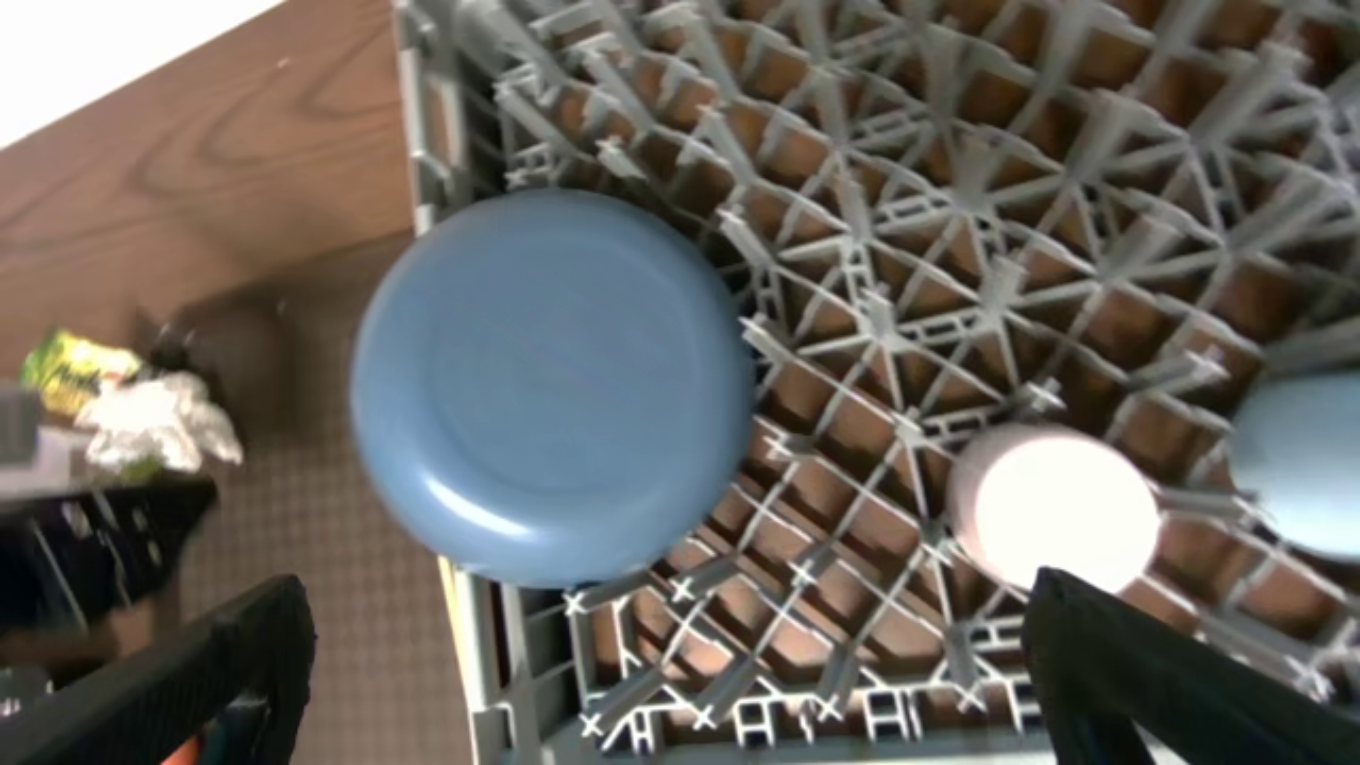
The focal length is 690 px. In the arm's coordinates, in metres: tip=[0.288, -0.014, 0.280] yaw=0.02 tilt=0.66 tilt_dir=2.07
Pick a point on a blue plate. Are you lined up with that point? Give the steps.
Blue plate: at (549, 383)
Going straight down, the gripper lands at: (859, 522)
Gap right in the image ≈ -0.119 m
Gap up in the image ≈ 0.062 m
Image right, in the arm's axes = (cos(yaw), sin(yaw)) = (cos(0.02), sin(0.02)) = (1.000, 0.020)
Image up, in the arm's axes = (-sin(yaw), cos(yaw)) = (-0.020, 1.000)
Move = gap right * image right + gap up * image up = -0.119 * (1.000, 0.020) + 0.062 * (-0.020, 1.000) = (-0.120, 0.060) m
Target = tip + move = (0.288, -0.014) + (-0.120, 0.060) = (0.168, 0.046) m
Distance to move = sqrt((-0.120)^2 + 0.060^2) = 0.134 m
Lined up (within 0.02 m)? 0.134 >= 0.02, so no
